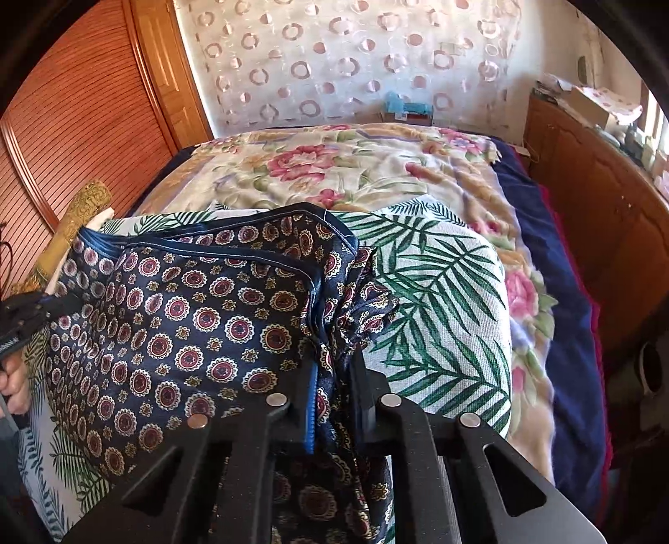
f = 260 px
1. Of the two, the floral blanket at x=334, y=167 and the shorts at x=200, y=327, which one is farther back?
the floral blanket
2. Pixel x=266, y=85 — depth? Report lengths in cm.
roughly 146.1cm
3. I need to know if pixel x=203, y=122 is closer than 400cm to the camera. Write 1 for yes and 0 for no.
1
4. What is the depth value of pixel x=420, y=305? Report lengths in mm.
roughly 170mm
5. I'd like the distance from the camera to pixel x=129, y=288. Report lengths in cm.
roughly 15.6cm
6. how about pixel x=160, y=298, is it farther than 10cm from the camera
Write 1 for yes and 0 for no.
1
